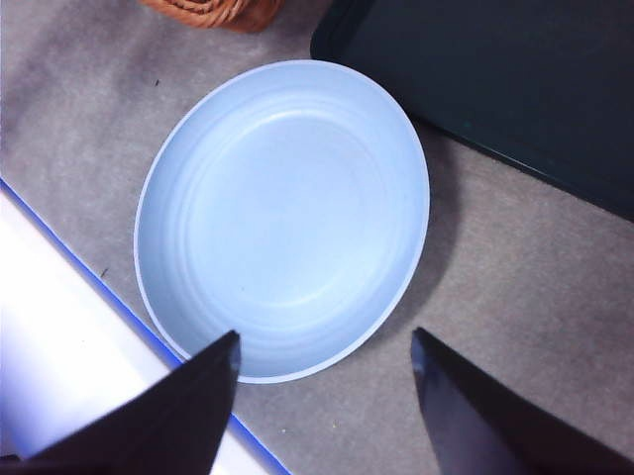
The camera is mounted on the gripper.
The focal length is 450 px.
### Is the right half of the image free of the part of the black tray at [527, 79]?
No

### To keep a napkin apart from the black tray at [527, 79], which side of the photo, right or left, should it be placed on?
Left

